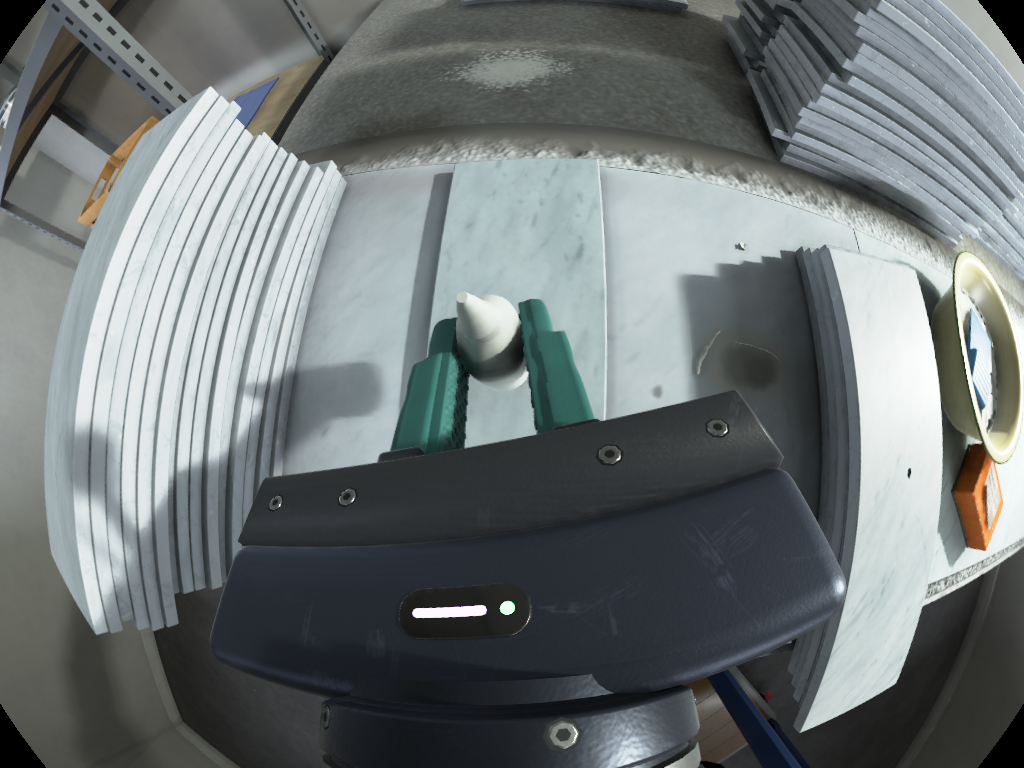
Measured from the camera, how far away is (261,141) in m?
0.15

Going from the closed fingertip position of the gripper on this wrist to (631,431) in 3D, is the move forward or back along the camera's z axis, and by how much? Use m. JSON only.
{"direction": "back", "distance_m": 0.088}

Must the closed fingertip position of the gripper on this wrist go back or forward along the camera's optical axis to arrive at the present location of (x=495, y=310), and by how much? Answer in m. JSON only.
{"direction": "back", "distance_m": 0.038}

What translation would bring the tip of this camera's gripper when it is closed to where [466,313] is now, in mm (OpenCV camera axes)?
(-5, 3, -51)

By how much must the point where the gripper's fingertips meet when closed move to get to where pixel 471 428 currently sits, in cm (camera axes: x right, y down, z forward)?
(-1.4, 4.7, 4.4)

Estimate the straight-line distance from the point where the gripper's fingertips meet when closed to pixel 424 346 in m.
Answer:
0.08

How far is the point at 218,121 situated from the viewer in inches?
4.71

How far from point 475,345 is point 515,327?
0.058 ft

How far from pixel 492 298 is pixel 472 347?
0.070 feet

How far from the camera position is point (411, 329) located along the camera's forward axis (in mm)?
219

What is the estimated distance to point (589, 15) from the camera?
0.28m

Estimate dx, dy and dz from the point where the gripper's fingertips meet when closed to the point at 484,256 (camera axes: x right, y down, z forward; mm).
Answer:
(-9, -54, 59)

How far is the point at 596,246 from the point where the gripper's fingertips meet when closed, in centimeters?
9.8

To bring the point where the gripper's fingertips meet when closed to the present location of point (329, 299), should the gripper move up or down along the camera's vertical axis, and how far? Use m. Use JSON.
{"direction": "up", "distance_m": 0.037}

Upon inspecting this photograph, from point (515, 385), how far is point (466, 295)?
63mm

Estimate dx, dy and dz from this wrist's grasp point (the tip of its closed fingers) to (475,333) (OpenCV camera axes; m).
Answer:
(-0.003, 0.007, -0.040)

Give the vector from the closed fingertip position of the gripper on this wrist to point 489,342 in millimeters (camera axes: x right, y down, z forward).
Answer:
(1, 9, -33)

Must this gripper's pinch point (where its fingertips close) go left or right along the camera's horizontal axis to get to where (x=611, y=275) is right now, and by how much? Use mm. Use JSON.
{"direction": "right", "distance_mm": 68}

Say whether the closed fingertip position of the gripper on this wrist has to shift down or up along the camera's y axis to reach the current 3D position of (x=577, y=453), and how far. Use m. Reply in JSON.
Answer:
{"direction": "down", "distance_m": 0.035}

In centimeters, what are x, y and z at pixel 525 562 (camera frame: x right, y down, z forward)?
(0.2, 2.5, 4.7)
